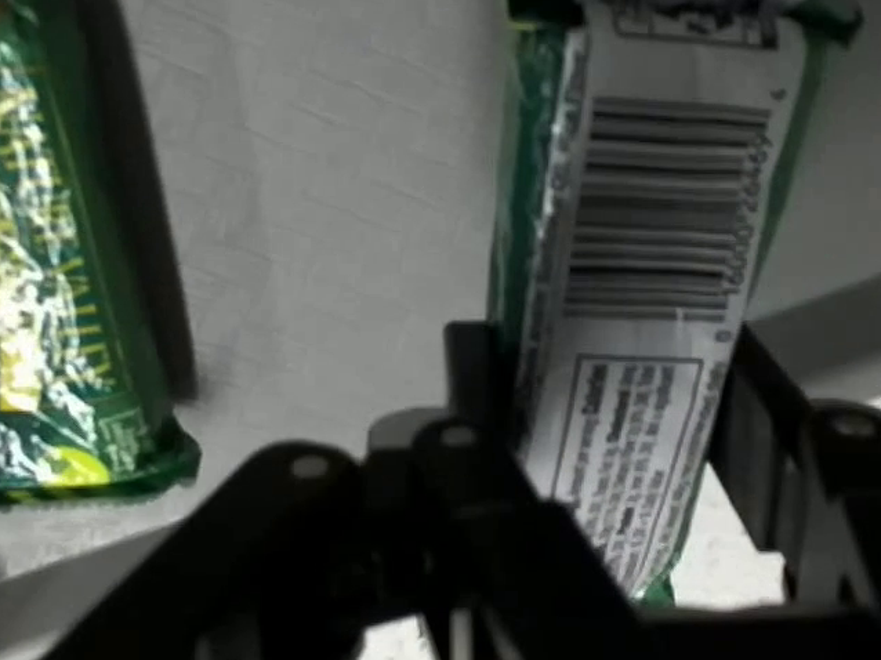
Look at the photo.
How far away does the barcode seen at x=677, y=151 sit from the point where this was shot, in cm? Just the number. 13.0
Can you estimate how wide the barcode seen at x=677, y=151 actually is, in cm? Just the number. 2.4
